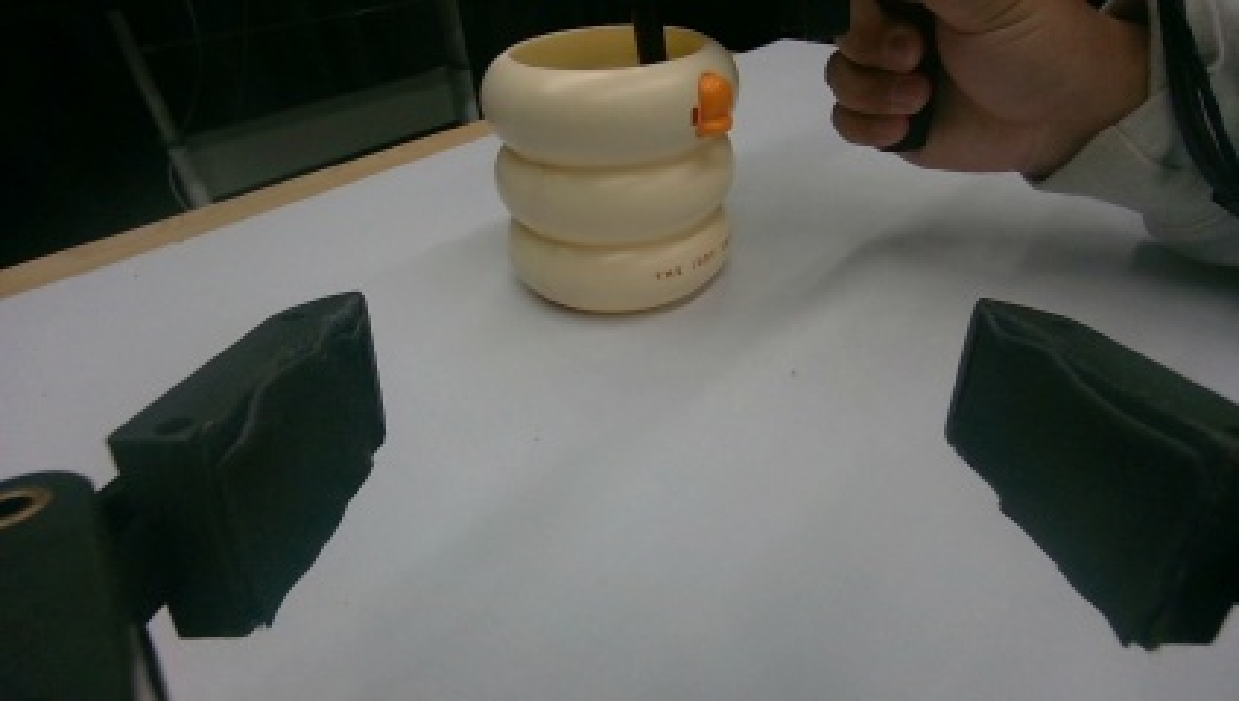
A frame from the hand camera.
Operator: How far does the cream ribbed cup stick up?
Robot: 100 mm.
